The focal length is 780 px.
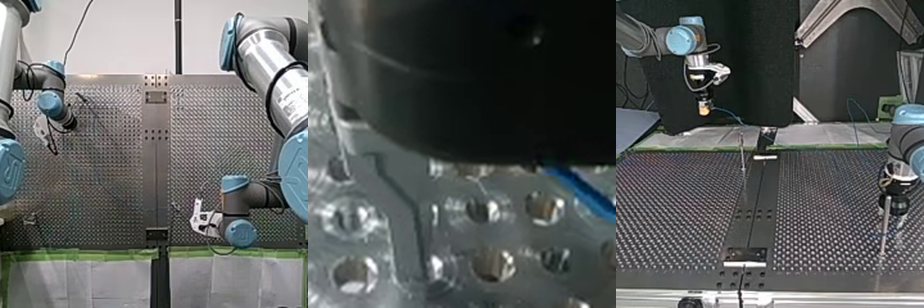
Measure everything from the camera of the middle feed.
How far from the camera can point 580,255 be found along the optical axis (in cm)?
16.6

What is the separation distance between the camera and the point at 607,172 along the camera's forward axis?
0.183 metres

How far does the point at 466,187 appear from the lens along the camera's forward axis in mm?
176

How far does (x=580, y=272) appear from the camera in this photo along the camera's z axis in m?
0.163

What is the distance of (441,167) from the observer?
0.587ft

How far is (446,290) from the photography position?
0.518 ft

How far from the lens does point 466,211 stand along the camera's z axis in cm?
17.2
